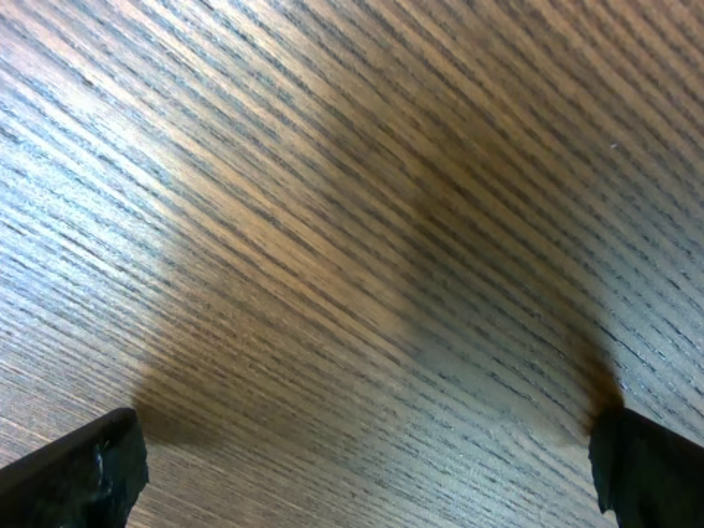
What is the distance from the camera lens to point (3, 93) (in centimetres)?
7.6

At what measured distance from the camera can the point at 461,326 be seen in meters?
0.09

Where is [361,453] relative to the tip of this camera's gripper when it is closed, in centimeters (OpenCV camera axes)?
(-0.2, 0.7, 0.8)

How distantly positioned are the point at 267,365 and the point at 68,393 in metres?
0.04

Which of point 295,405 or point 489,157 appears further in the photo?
point 295,405

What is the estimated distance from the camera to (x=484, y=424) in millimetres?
97

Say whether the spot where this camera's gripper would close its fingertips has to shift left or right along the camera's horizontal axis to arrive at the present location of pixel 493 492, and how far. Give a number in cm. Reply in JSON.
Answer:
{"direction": "right", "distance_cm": 2.7}

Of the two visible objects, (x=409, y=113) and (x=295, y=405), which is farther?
(x=295, y=405)

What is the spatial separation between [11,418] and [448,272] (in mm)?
98

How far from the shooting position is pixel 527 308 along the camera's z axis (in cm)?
8.5

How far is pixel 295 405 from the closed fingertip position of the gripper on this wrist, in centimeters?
1.7

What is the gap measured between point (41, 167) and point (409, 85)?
62 mm

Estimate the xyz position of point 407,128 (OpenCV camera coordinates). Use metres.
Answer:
(0.009, -0.021, 0.074)

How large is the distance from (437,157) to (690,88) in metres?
0.04

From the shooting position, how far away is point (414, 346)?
9.0 centimetres

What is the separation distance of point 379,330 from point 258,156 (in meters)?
0.04

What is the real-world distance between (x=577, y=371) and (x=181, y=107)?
0.09 metres

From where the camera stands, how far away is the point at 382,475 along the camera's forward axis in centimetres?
10.5

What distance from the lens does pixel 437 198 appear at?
0.08m

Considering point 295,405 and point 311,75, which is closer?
point 311,75

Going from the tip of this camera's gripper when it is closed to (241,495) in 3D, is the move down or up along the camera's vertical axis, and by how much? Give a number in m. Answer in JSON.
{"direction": "down", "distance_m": 0.019}

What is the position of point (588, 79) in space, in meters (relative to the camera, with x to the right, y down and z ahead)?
(0.035, -0.027, 0.069)

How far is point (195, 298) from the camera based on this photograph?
0.09 meters

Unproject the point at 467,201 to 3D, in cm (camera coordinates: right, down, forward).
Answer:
(1.9, -1.0, 7.8)

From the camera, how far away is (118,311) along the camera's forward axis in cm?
9.2
